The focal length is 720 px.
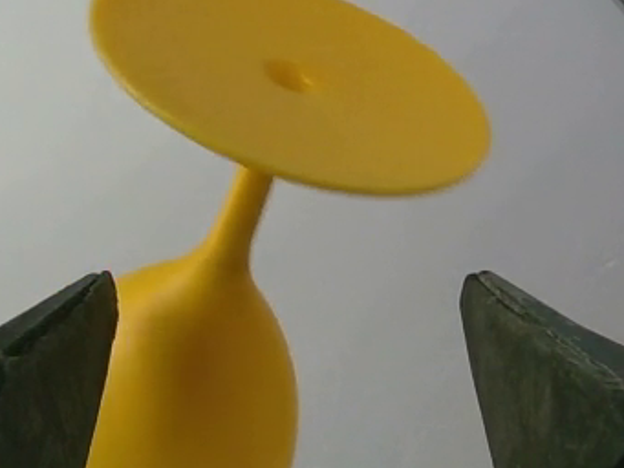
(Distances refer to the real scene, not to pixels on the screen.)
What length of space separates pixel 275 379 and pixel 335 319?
0.565 meters

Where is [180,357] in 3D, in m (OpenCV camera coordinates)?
(-0.028, 0.026, 0.151)

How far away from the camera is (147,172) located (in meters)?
0.719

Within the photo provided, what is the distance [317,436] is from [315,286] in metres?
0.151

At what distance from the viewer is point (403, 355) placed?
72.9 cm

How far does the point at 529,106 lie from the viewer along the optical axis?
0.718 meters

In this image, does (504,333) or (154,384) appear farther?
(154,384)

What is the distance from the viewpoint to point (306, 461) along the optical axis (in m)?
0.734

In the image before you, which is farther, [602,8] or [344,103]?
[602,8]

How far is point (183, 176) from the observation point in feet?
2.361

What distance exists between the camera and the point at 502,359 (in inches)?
4.93

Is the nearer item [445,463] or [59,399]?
[59,399]

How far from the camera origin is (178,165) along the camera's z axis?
0.719 metres

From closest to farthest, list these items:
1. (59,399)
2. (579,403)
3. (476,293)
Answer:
(579,403), (59,399), (476,293)

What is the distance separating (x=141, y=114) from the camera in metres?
0.716

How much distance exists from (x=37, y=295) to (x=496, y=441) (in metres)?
0.672

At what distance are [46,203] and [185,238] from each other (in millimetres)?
147

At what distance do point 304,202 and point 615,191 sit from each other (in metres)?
0.312

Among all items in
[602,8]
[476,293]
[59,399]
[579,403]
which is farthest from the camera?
[602,8]

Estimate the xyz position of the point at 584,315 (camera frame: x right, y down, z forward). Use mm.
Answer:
(273, 81, 729)

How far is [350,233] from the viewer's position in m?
0.723

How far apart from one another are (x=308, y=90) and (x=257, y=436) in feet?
0.275

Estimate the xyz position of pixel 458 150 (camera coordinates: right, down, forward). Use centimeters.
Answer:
(2.3, -1.3, 11.5)
